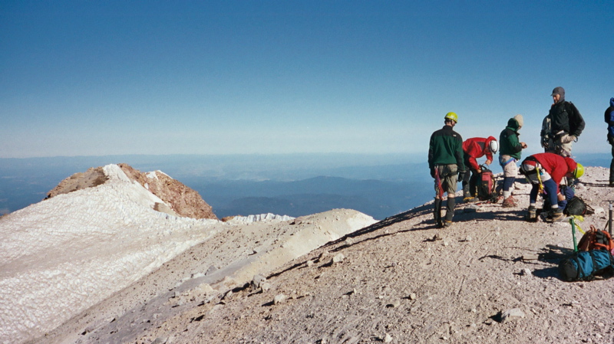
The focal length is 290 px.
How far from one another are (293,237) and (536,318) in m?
11.1

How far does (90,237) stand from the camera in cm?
1877

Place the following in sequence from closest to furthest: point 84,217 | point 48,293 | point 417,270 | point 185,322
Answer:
point 417,270 → point 185,322 → point 48,293 → point 84,217

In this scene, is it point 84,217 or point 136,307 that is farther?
point 84,217

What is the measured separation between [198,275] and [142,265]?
6.92 metres

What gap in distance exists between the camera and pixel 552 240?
20.9ft

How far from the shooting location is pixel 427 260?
20.8 ft

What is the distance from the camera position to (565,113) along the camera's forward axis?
9.70 m

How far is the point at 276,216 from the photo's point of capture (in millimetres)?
21406

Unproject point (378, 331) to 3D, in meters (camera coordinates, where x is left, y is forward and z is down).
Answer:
(-1.05, 4.31, 2.34)

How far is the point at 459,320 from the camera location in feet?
13.7

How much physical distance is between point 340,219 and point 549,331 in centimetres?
1468

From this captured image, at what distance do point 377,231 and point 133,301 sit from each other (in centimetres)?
1005

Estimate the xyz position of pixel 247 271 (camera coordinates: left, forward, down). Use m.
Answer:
(2.32, 11.48, 3.89)

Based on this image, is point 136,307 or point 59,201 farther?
point 59,201

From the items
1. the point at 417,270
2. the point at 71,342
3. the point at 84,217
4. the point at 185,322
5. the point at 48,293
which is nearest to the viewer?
the point at 417,270

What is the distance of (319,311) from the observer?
5.39 meters

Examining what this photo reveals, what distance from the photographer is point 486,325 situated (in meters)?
3.95

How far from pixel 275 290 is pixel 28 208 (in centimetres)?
2260

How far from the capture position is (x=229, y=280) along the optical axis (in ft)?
34.3

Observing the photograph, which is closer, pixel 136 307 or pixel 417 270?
pixel 417 270

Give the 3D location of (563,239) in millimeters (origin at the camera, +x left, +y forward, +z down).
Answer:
(-5516, 6332, 1451)

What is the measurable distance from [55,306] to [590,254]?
66.9 ft
